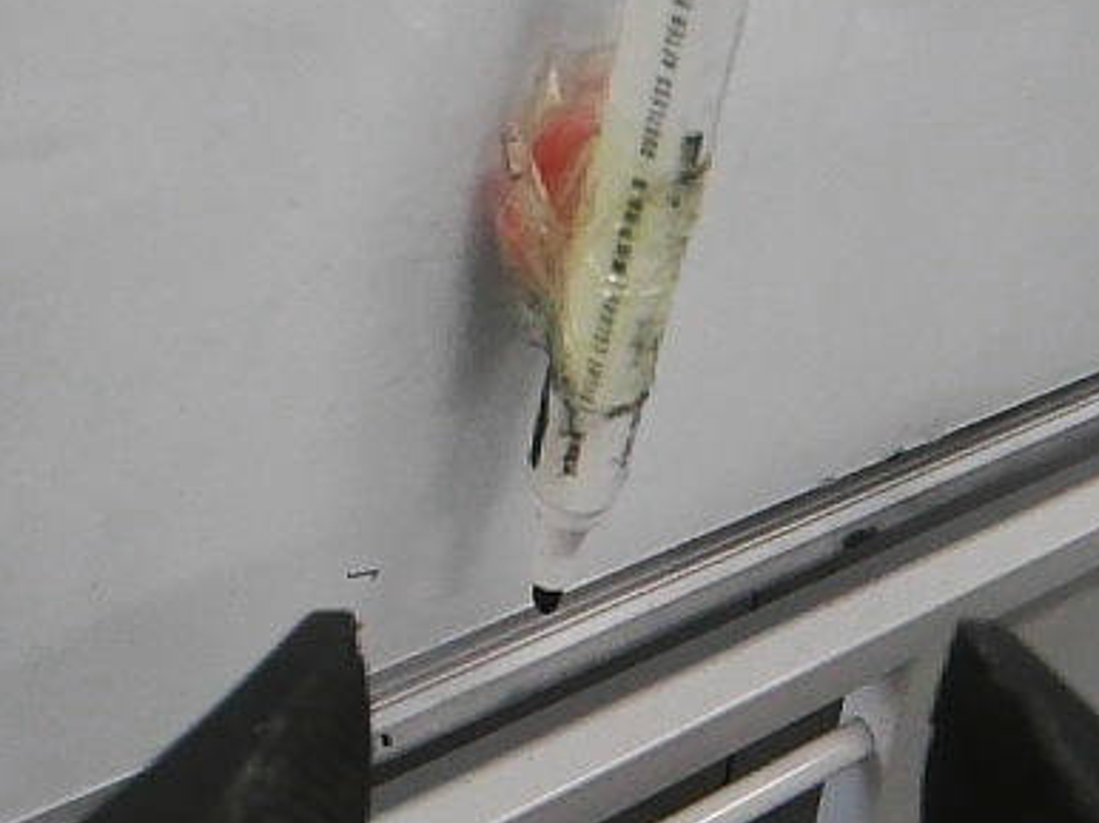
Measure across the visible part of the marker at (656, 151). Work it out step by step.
Physical size ~ 1.4 cm
Endpoints: (599, 139), (707, 163)
Apparent size = sqrt((707 - 599)**2 + (163 - 139)**2) = 111 px
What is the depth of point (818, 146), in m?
0.227
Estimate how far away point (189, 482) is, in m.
0.196
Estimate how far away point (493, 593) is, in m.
0.247
